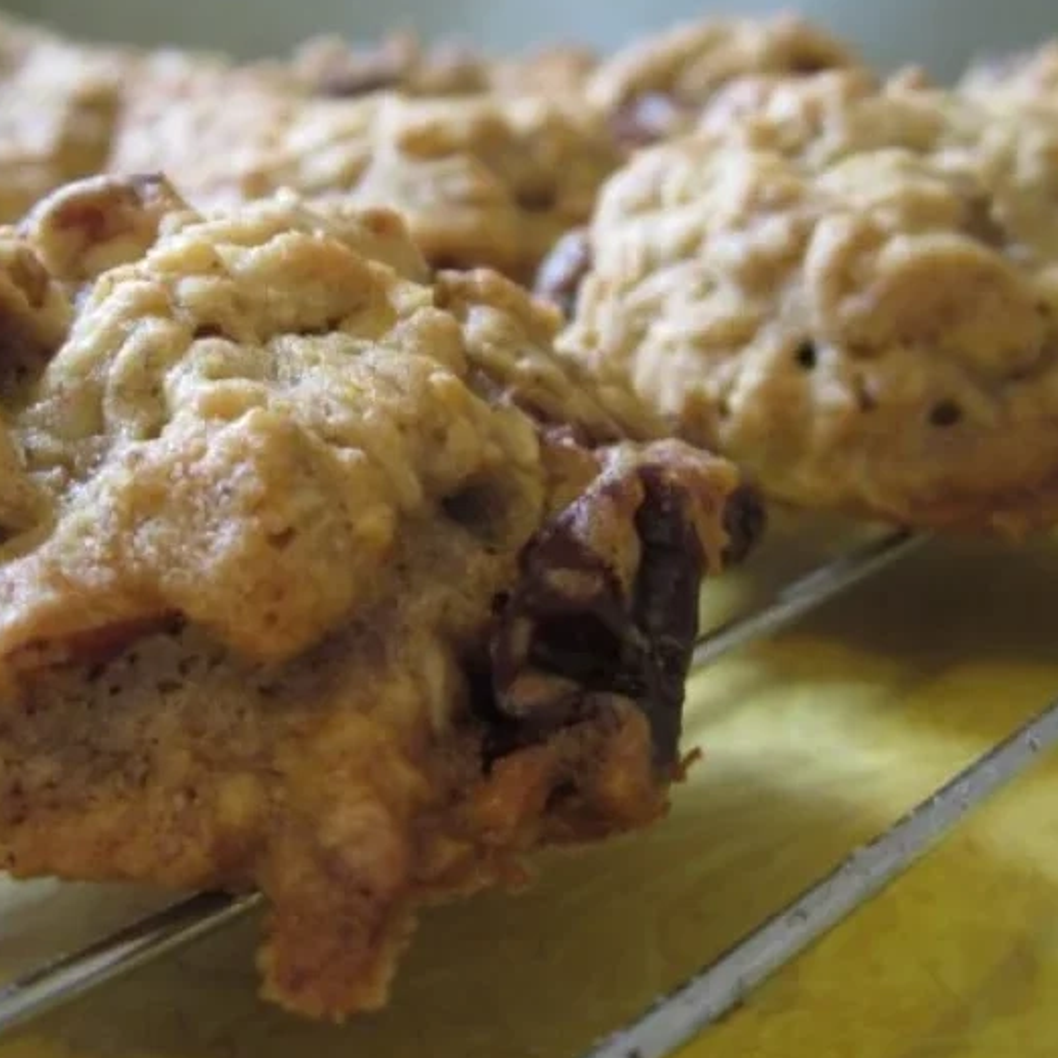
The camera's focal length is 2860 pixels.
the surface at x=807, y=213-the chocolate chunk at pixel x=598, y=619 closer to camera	the chocolate chunk at pixel x=598, y=619
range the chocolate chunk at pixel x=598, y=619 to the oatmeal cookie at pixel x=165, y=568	2.3 cm
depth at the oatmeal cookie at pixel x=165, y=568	14.1 cm
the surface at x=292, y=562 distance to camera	14.1 cm
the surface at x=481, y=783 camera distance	14.4 cm
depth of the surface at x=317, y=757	14.1 cm
